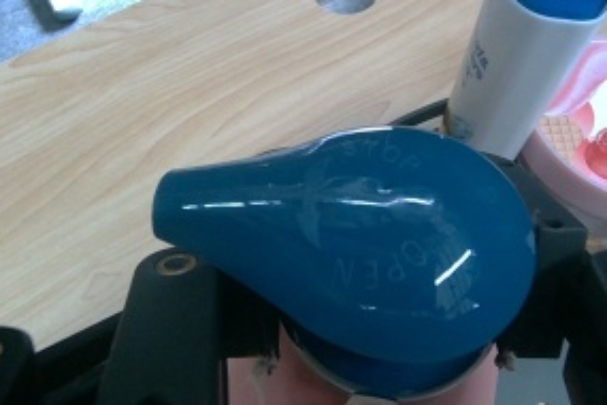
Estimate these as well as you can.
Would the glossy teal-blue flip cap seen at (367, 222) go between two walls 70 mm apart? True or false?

True

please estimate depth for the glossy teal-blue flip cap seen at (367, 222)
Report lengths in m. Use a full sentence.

The glossy teal-blue flip cap seen at (367, 222) sits 0.070 m from the camera.

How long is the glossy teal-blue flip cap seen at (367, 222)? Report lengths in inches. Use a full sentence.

The object referred to as the glossy teal-blue flip cap seen at (367, 222) is roughly 2.3 in long.

